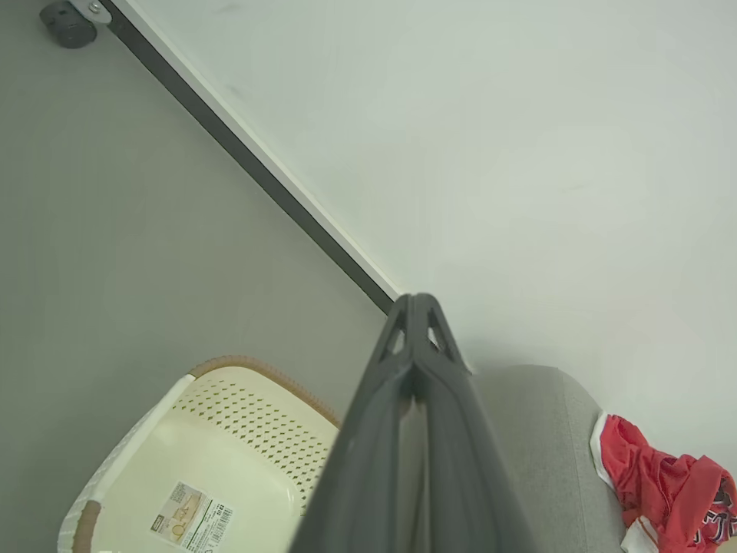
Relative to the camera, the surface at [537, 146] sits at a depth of 0.561 metres.
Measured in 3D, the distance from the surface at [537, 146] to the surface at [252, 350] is 0.544 metres.
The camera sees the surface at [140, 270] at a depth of 0.512 metres.
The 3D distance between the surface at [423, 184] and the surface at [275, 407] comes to 0.426 metres.
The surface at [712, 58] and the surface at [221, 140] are 0.758 metres apart.
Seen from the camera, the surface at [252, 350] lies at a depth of 0.581 metres.
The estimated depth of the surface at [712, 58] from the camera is 0.432 metres.
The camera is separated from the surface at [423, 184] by 0.645 metres.
